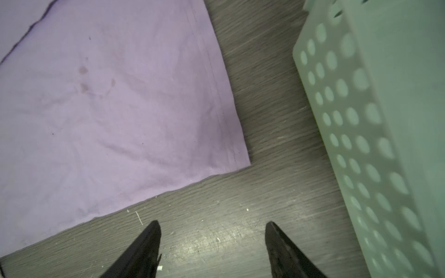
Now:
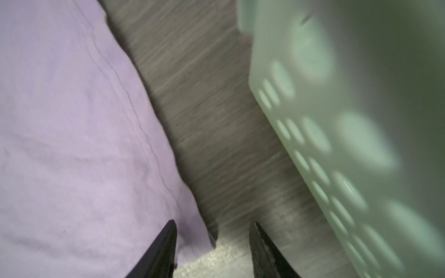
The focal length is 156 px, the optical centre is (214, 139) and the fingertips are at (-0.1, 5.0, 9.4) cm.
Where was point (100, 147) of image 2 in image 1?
[180, 87]
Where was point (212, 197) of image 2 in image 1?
[253, 132]
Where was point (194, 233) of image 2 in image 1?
[237, 154]
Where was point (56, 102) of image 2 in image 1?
[155, 52]
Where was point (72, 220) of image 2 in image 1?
[150, 136]
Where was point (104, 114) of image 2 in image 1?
[189, 64]
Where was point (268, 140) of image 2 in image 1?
[299, 96]
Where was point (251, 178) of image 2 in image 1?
[283, 121]
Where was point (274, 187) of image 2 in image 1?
[298, 130]
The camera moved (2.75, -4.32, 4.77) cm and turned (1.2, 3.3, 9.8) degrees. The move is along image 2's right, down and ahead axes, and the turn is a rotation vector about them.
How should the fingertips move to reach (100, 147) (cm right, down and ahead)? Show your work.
Same point in image 1: (180, 87)
Lens distortion: small
Without the rotation = (180, 87) rotated by (-1.2, -3.3, -9.8) degrees = (163, 97)
Disparity in x = 163 - 100 = 63 px
Pixels from centre = 163 - 214 = -51 px
Depth = (focal length · move right - pixels from centre · move ahead) / disparity = (156 · 2.75 - (-51) · 4.77) / 63 = (429 - (-243.27)) / 63 = 672.27 / 63 = 10.7 cm
Right of the camera = (x - centre x) · depth / focal length = (100 - 214) · 10.7 / 156 = -7.8 cm
Down from the camera = (y - centre y) · depth / focal length = (147 - 139) · 10.7 / 156 = 0.5 cm
From the fingertips = (right, down, depth) - fingertips = (-7.8, 0.5, 10.7) - (-0.1, 5.0, 9.4) = (-7.7, -4.5, 1.3) cm
Between the fingers? no
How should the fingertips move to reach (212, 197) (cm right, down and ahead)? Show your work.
Same point in image 1: (253, 132)
Lens distortion: small
Without the rotation = (253, 132) rotated by (-1.2, -3.3, -9.8) degrees = (242, 130)
Disparity in y = 130 - 197 = -67 px
Pixels from centre = 130 - 139 = -9 px
Depth = (focal length · move down - pixels from centre · move ahead) / disparity = (156 · (-4.32) - (-9) · 4.77) / (-67) = (-673.92 - (-42.93)) / (-67) = -630.99 / (-67) = 9.4 cm
Right of the camera ≈ -0.1 cm
Down from the camera ≈ 3.3 cm
From the fingertips = (right, down, depth) - fingertips = (-0.1, 3.3, 9.4) - (-0.1, 5.0, 9.4) = (0.0, -1.7, 0.0) cm
Between the fingers? maybe
